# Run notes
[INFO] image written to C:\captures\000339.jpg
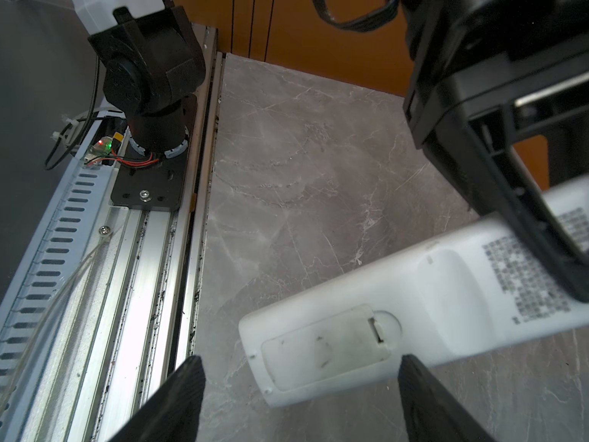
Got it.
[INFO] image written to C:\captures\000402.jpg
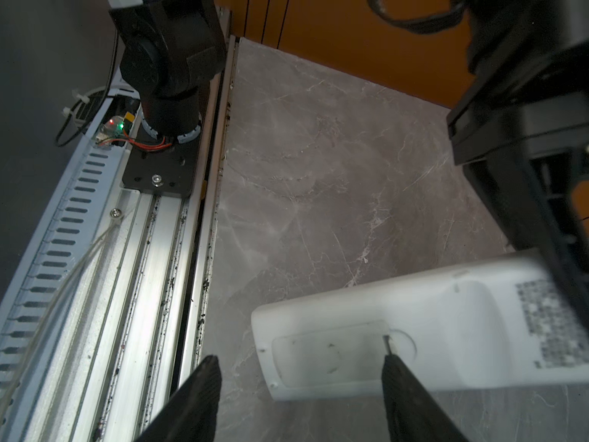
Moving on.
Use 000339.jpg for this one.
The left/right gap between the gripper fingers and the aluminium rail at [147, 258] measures 0.17 m to the left.
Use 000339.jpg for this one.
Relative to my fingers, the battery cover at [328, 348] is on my right.
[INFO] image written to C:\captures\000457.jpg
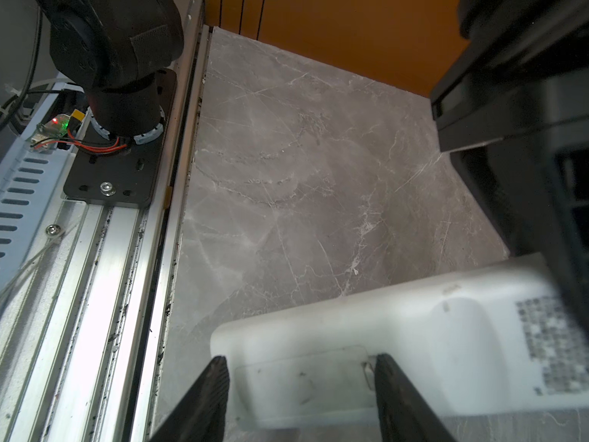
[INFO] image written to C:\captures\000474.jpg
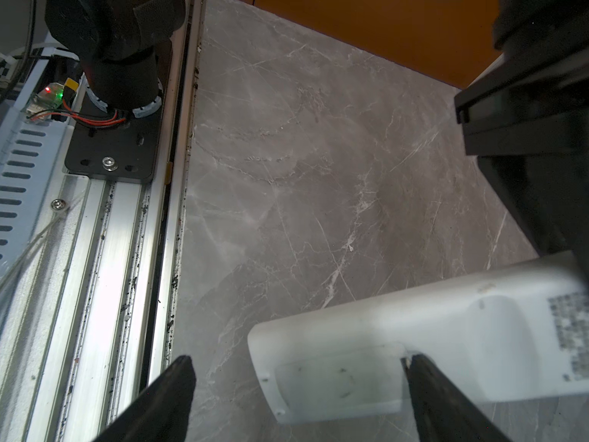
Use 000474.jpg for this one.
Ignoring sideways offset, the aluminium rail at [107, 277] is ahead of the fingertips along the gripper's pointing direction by 0.12 m.
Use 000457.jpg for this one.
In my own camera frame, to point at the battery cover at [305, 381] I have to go down.
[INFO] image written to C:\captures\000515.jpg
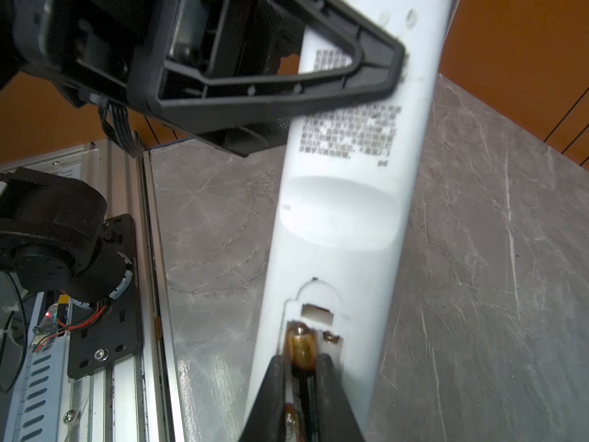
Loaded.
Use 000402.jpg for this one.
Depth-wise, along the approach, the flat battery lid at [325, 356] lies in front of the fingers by 0.02 m.
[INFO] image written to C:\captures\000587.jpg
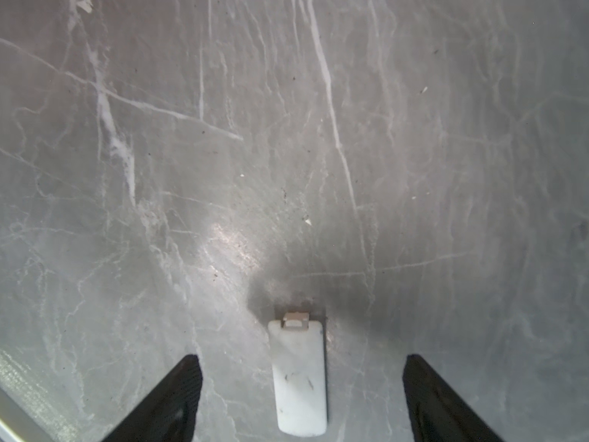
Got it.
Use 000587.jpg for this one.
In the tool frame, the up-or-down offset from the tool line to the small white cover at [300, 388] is 0.03 m down.
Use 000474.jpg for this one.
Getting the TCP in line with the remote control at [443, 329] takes 0.05 m to the right and 0.01 m up.
